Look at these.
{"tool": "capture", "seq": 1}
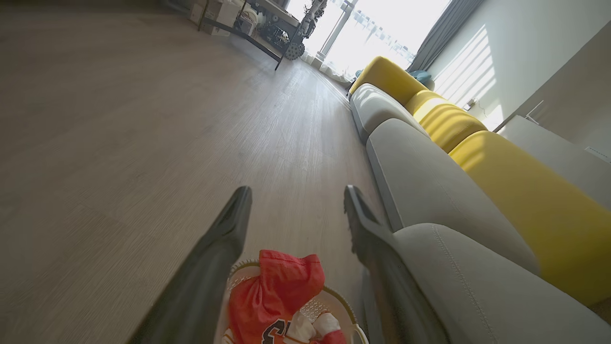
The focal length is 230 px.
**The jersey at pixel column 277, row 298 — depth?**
46.2 centimeters

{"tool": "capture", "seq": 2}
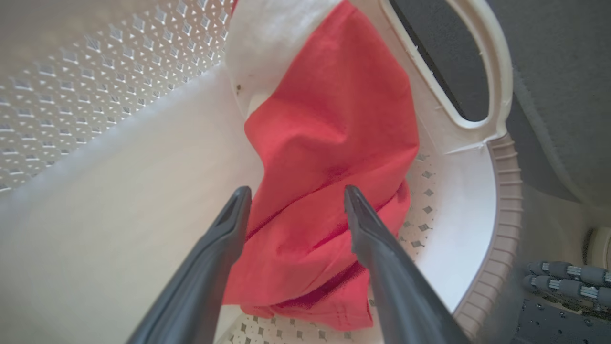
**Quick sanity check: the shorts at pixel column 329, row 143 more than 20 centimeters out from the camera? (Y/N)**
N

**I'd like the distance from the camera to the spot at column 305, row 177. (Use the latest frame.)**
13.6 centimeters

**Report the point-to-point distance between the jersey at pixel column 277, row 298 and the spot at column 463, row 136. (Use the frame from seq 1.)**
204.9 centimeters

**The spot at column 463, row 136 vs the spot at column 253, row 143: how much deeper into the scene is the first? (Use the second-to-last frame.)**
80.4 centimeters

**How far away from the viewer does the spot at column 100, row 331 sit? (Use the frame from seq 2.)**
14.3 centimeters

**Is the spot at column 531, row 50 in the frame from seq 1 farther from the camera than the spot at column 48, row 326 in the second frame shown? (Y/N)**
Y

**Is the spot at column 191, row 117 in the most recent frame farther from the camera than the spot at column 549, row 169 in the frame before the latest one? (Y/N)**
N

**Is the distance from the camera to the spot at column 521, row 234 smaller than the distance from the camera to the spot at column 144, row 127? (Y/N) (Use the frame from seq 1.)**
N

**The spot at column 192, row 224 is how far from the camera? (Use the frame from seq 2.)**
17.7 centimeters

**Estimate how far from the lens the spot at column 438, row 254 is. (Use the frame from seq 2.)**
14.7 centimeters

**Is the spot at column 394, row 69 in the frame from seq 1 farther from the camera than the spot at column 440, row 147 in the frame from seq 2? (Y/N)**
Y

